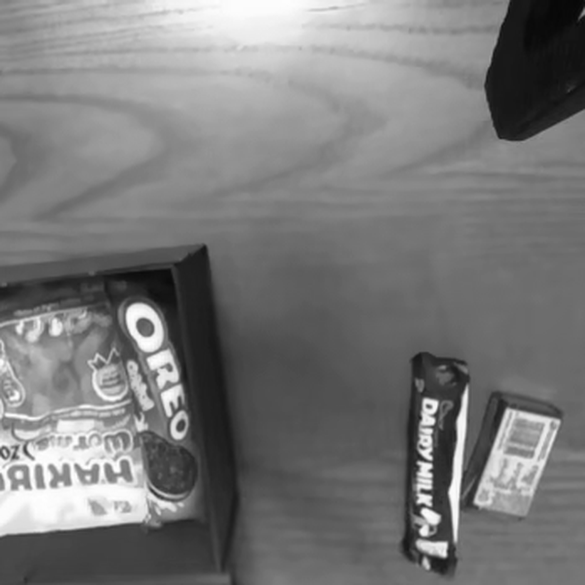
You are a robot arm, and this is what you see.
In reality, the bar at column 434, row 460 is 0.034 m wide.
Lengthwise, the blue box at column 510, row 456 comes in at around 0.080 m.
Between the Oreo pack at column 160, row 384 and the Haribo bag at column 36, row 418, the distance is 0.098 m.
